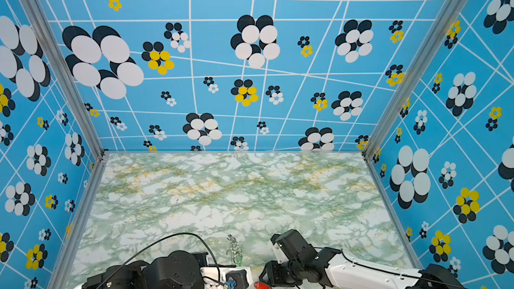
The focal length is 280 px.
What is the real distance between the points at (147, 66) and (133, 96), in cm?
13.8
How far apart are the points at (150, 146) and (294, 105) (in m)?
0.63
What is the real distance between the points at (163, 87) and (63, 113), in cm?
36.4
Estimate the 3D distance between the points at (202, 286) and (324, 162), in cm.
87.4
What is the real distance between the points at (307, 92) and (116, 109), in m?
0.73
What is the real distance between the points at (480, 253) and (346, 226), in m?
0.35
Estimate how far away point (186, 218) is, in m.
1.03
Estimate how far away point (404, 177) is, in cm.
103.6
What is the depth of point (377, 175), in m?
1.20
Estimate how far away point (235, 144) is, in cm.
124.0
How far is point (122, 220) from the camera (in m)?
1.02
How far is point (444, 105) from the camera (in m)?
0.85
